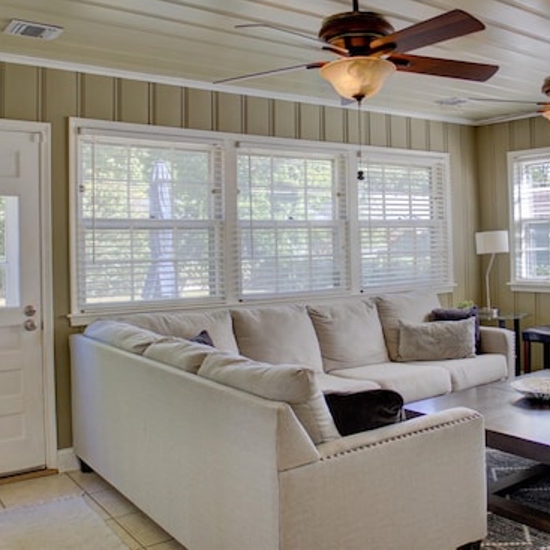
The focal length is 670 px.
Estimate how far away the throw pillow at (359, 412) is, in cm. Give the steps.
Opposite edges: (330, 414), (404, 409)
Real span: about 27.3 cm
Span in the image = sqrt((404 - 330)^2 + (414 - 409)^2) = 74 px
Depth = focal length * real span / span in the image = 670 * 27.3 / 74 = 247.2 cm
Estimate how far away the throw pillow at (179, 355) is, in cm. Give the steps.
Opposite edges: (142, 355), (217, 350)
Real span: about 32.4 cm
Span in the image = sqrt((217 - 142)^2 + (355 - 350)^2) = 75 px
Depth = focal length * real span / span in the image = 670 * 32.4 / 75 = 289.4 cm
